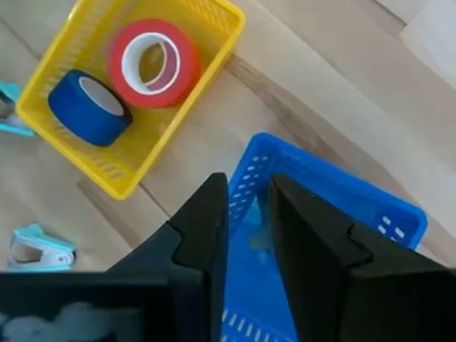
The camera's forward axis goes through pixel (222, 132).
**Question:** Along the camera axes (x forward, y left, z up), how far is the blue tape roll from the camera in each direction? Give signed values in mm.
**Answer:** [272, 93, 14]

